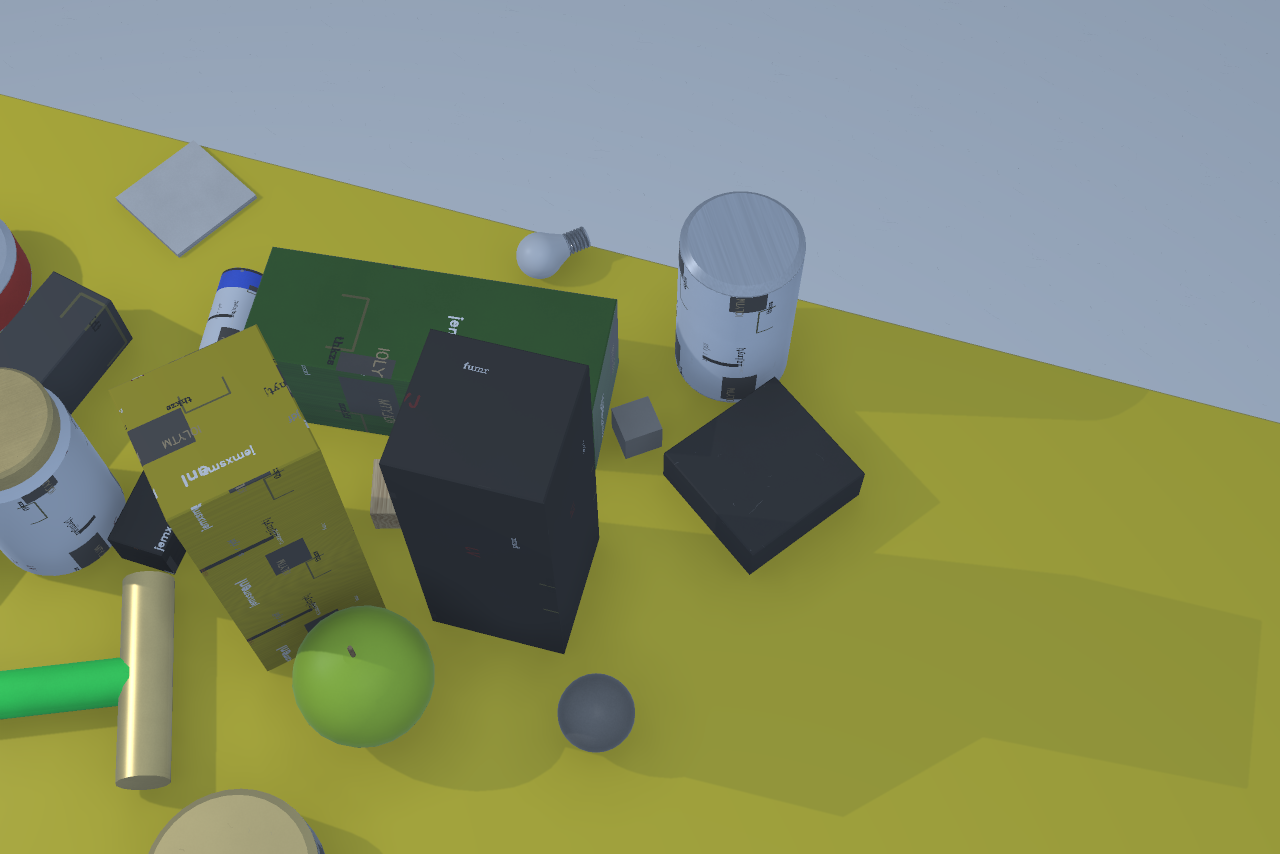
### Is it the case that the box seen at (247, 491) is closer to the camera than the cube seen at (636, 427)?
Yes.

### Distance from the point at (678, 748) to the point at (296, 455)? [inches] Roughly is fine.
Somewhere around 11 inches.

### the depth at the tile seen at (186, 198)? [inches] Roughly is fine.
Depth: 37 inches.

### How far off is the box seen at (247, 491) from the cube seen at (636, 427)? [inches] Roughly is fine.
That's roughly 10 inches.

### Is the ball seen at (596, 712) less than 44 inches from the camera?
Yes.

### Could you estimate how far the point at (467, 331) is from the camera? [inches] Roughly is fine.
33 inches.

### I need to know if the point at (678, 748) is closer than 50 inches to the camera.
Yes.

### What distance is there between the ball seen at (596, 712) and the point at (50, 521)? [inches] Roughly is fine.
I get 12 inches.

